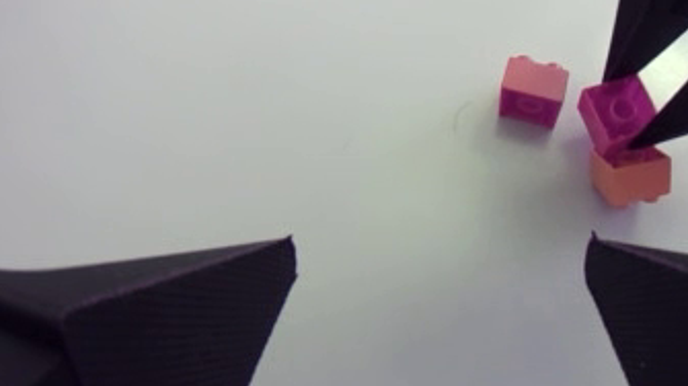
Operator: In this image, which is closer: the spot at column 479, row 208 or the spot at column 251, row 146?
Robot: the spot at column 479, row 208
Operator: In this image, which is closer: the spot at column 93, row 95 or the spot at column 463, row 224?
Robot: the spot at column 463, row 224
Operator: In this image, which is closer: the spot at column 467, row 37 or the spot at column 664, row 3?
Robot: the spot at column 664, row 3
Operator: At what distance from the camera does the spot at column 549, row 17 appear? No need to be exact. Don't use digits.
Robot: twenty-five centimetres
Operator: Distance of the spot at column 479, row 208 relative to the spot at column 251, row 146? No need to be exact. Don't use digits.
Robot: fourteen centimetres
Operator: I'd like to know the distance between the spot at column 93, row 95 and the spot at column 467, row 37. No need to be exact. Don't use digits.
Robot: twenty-eight centimetres
